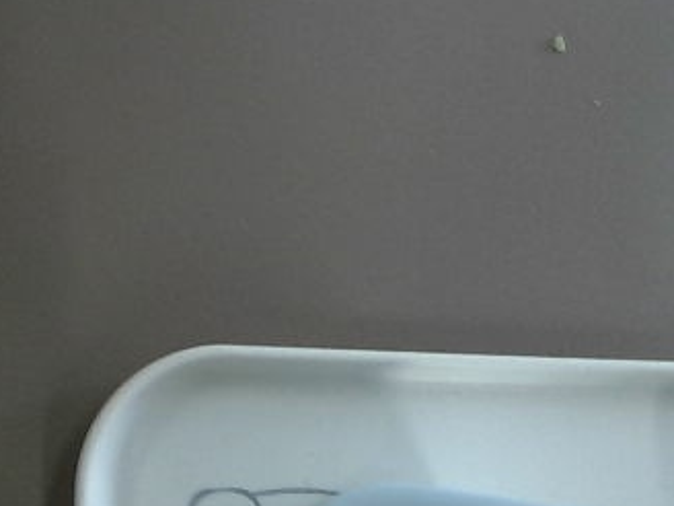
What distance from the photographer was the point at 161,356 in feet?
0.78

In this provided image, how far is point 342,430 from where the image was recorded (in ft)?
0.82

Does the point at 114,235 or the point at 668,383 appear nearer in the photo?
the point at 114,235

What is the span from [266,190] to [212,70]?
0.03 m

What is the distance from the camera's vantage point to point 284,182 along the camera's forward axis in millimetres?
251

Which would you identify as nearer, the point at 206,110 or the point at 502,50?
the point at 206,110

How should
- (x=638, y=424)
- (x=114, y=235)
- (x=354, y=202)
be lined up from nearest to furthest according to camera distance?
(x=114, y=235), (x=354, y=202), (x=638, y=424)

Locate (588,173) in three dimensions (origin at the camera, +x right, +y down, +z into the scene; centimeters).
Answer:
(7.0, -2.2, 28.1)

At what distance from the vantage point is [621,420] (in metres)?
0.28

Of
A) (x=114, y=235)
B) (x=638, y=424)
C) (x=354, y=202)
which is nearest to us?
(x=114, y=235)

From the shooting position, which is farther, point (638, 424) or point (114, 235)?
point (638, 424)

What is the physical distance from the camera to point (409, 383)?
0.26 m

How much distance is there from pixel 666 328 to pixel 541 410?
46 millimetres

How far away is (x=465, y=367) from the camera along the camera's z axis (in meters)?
0.26

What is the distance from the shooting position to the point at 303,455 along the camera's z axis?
0.25m

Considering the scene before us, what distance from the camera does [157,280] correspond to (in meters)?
0.24

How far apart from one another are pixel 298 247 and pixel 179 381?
4.7 cm

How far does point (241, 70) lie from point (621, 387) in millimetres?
138

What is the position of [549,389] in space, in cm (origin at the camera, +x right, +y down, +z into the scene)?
(5.8, 3.8, 27.1)

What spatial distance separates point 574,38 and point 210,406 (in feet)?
0.48

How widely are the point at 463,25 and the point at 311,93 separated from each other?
4.8 centimetres

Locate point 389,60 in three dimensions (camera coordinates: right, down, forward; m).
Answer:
(0.014, -0.052, 0.263)

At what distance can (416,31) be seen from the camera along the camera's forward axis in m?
0.27
